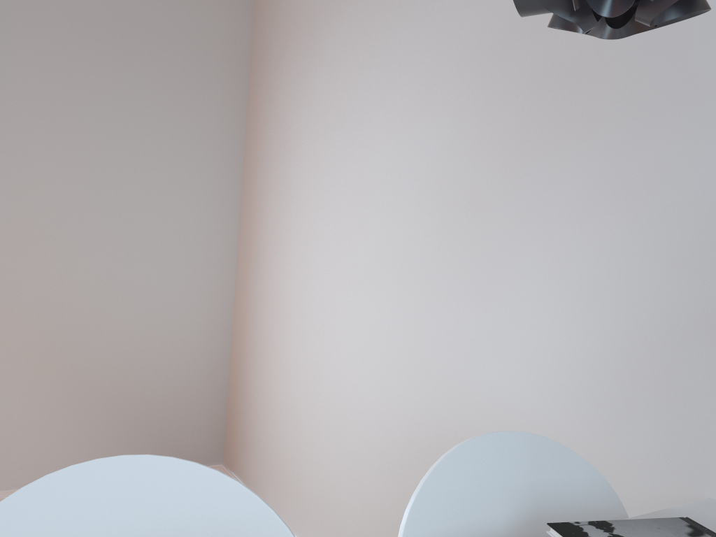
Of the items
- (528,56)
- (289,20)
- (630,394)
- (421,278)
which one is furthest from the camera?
(289,20)

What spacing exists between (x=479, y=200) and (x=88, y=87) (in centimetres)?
182

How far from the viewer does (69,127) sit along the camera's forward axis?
2.54 metres

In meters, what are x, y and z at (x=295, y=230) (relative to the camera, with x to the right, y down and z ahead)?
(-0.17, -0.12, 2.40)

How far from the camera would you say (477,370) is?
150 centimetres

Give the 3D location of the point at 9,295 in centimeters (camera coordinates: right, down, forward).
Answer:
(-131, 13, 246)

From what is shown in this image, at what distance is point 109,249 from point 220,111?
31.5 inches

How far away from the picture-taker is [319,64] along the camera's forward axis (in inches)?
90.5

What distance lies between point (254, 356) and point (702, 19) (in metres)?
2.08

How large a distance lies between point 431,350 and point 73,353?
1.66 metres

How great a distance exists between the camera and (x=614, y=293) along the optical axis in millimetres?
1188

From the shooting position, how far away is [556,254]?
131cm

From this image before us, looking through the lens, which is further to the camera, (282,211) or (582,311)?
(282,211)

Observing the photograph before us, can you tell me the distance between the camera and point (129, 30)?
8.63ft

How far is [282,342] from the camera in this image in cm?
245

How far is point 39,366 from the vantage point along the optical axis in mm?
2531

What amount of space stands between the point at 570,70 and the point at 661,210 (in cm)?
38

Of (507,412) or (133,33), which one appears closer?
(507,412)

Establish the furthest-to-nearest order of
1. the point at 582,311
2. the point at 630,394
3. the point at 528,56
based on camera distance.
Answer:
the point at 528,56 > the point at 582,311 > the point at 630,394

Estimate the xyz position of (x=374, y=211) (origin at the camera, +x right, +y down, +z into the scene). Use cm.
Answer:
(11, -16, 193)

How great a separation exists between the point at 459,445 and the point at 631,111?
2.39ft

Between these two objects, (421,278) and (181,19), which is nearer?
(421,278)

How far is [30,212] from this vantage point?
8.14 feet
